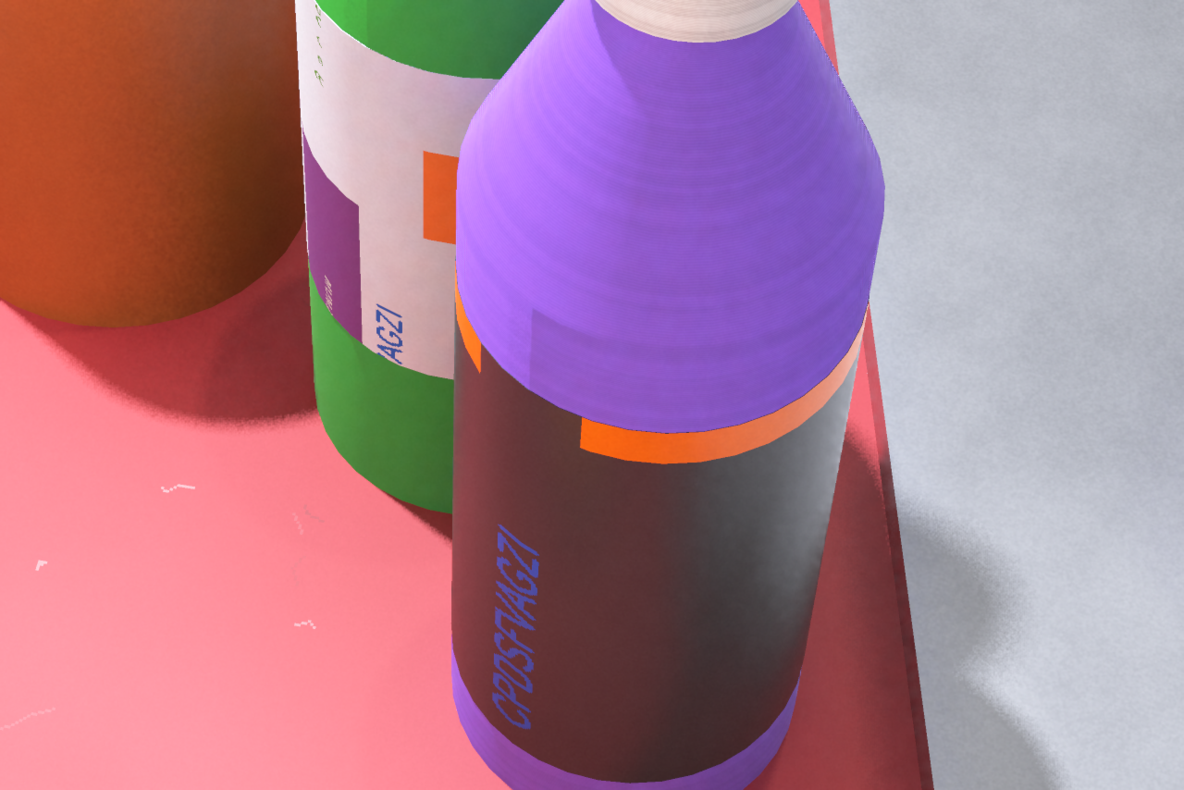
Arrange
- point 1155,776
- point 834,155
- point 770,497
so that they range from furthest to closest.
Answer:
point 1155,776
point 770,497
point 834,155

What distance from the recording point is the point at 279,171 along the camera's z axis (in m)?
0.57

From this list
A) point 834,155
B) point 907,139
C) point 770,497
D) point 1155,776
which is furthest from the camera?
point 907,139

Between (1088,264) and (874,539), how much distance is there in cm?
7.0

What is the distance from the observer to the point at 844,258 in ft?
1.39

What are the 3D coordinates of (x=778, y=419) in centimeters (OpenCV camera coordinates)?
(2.6, 0.3, 43.9)

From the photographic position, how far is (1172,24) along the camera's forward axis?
62.4cm

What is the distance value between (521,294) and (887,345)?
16.3cm

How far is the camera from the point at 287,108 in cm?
56.6

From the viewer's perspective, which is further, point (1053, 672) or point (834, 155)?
point (1053, 672)

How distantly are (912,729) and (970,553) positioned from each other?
33mm

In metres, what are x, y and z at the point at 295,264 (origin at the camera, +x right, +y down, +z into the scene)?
(-0.056, -0.025, 0.592)

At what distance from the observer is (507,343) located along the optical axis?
43.4 cm

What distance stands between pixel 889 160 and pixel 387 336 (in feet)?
0.40

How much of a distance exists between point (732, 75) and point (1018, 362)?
0.606 ft

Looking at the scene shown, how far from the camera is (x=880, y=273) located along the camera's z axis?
1.912ft

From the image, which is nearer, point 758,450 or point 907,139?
point 758,450

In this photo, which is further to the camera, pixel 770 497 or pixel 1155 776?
pixel 1155 776

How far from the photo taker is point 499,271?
425 millimetres

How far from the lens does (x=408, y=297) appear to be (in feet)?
1.68

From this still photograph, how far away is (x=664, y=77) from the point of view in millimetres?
400

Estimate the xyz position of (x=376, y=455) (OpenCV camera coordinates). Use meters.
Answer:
(-0.038, 0.011, 0.555)

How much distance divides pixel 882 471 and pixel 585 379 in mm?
149
